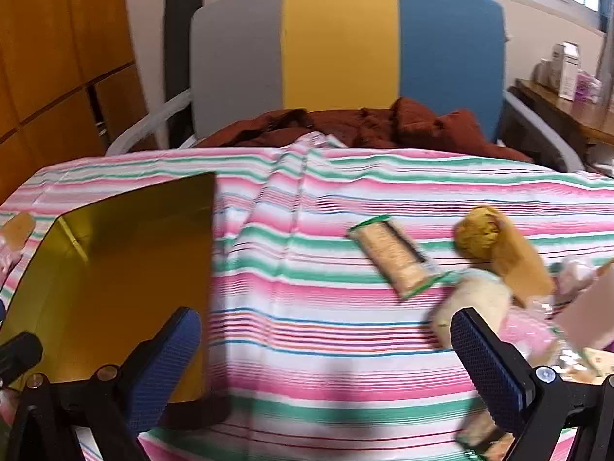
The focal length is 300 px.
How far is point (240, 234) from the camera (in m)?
0.33
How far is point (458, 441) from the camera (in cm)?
15.8
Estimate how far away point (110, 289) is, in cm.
27.6
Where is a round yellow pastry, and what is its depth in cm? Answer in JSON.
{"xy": [478, 230], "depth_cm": 28.2}
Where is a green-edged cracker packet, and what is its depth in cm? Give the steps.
Location: (391, 256)
Edge pixels: (377, 270), (413, 241)
Apparent size = √((413 − 377)² + (270 − 241)²) = 46 px
True size ≈ 4.7 cm
Distance from the camera = focal length × true size / apparent size = 300 × 4.7 / 46 = 30.7 cm
